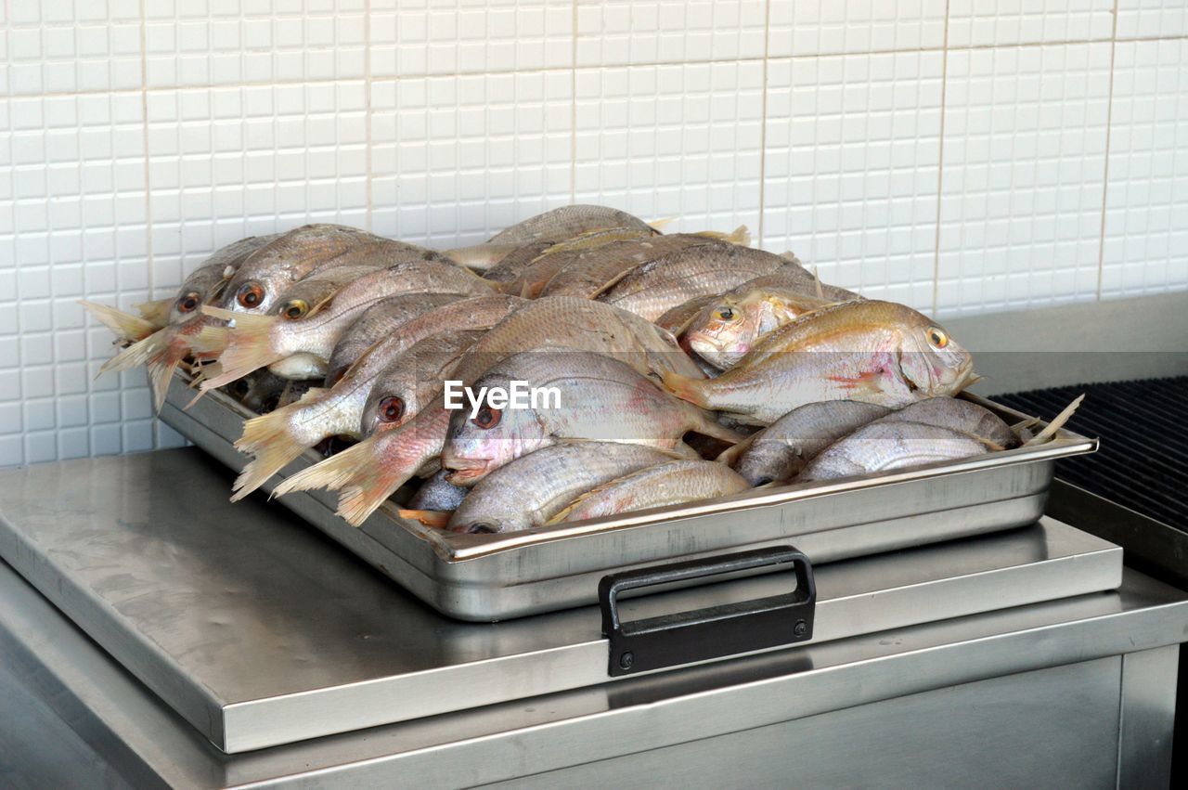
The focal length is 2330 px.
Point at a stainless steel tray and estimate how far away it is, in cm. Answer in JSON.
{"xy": [652, 536], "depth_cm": 194.7}
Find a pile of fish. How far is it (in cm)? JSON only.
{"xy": [576, 341], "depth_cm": 211.1}
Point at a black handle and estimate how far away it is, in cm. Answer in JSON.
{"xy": [712, 619], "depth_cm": 193.4}
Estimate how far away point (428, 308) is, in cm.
223.6
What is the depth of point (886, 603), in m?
2.013
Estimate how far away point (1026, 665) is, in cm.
204.8
